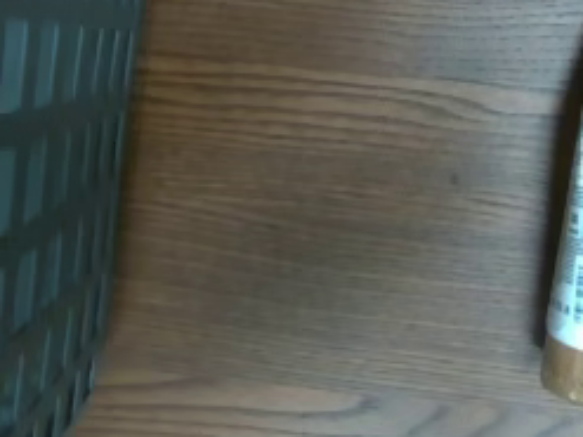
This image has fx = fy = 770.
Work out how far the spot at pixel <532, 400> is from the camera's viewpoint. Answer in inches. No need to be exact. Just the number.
15
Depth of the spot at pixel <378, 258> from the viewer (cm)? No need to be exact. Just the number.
38
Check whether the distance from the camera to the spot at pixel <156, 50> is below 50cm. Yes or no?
Yes.
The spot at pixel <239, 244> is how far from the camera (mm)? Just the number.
390
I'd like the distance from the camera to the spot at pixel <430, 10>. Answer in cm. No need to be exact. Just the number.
35
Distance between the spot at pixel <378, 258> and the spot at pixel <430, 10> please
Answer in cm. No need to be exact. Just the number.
12
